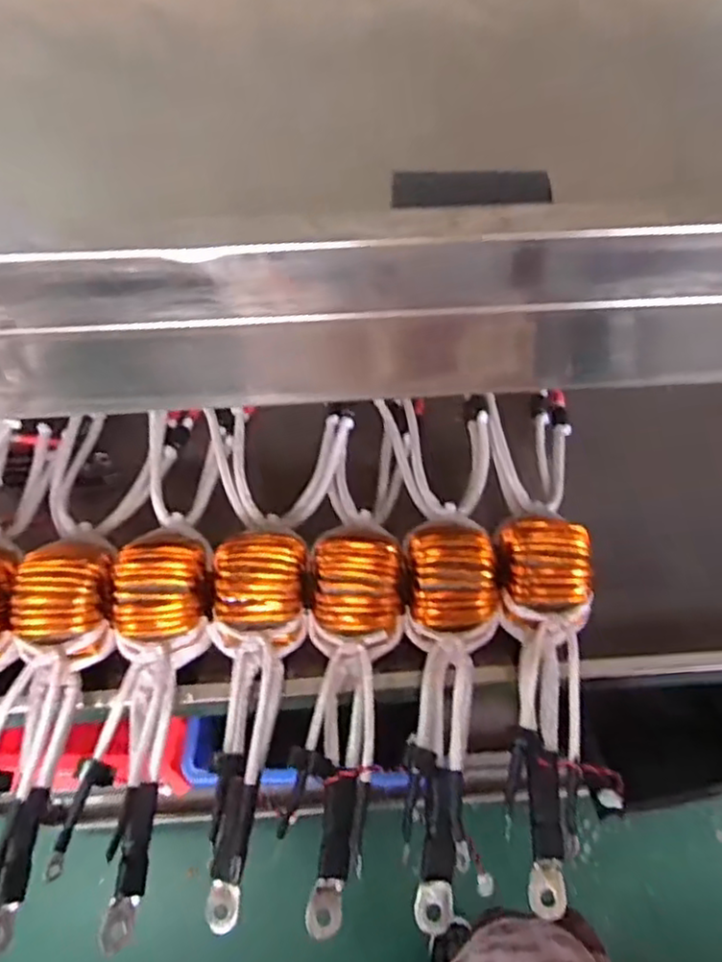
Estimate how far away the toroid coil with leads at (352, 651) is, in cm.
49.7
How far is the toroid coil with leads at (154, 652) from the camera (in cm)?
49.5
